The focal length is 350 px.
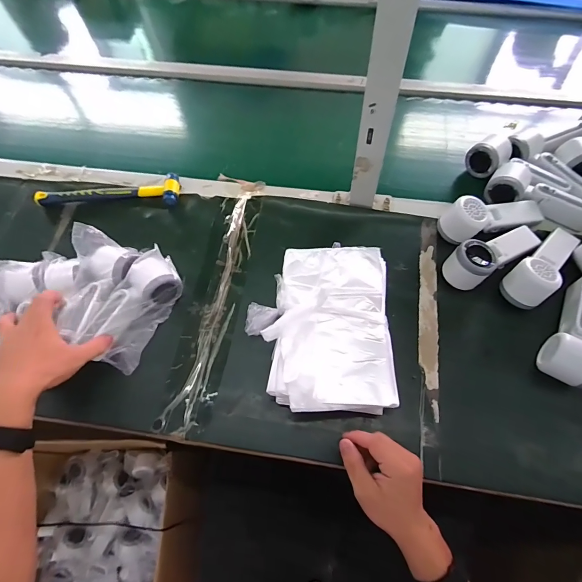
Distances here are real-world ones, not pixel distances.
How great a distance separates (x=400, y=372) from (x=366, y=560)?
0.32m

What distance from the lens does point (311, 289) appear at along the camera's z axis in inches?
18.49

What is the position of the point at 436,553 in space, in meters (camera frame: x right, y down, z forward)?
(0.154, 0.279, 0.339)

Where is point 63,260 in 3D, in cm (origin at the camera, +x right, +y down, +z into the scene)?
(-32.9, -4.1, 51.5)

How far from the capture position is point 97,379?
1.587ft

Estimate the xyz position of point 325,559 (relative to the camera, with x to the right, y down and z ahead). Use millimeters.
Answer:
(55, 428, 515)

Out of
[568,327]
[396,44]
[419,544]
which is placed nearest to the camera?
[419,544]

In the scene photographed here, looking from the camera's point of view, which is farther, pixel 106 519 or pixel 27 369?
pixel 106 519

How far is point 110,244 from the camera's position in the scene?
1.679 ft

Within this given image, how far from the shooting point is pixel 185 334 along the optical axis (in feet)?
1.66

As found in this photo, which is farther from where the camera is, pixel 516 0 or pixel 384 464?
pixel 516 0

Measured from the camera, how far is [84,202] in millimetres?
627

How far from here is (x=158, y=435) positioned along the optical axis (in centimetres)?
43.9

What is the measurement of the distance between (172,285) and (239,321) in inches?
4.38

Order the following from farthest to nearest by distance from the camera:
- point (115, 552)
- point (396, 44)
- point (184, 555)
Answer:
point (115, 552)
point (184, 555)
point (396, 44)

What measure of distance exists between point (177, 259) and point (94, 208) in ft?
0.61

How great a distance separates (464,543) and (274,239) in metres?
0.67

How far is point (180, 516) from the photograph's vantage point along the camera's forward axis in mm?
637

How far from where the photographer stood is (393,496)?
345mm

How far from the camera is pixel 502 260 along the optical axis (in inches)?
20.13

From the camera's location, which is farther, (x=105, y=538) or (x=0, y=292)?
(x=105, y=538)

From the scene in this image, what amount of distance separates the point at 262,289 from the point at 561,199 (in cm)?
48.6

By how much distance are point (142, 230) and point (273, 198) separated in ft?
0.74
